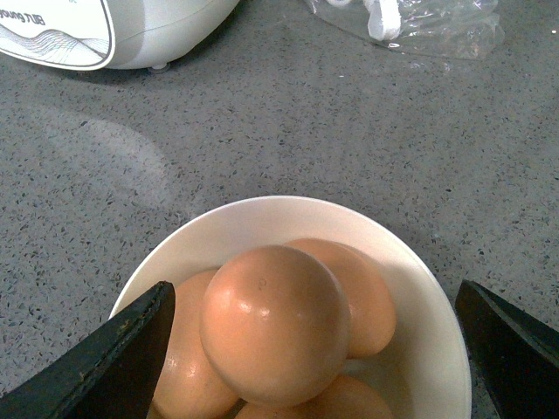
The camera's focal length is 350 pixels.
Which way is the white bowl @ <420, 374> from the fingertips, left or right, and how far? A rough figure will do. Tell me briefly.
Best guess: 0.04 m right.
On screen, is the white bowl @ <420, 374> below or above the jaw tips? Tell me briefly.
In the shot, the white bowl @ <420, 374> is below the jaw tips.
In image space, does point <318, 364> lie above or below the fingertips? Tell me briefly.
In the image, point <318, 364> is below the fingertips.
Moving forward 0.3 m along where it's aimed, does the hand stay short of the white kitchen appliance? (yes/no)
no
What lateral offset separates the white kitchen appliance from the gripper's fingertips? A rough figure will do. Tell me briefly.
Close to 0.15 m left.
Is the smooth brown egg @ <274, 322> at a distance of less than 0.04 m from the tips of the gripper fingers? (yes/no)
yes
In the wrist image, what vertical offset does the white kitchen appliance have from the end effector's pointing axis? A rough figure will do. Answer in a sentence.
Jog 0.06 m up.
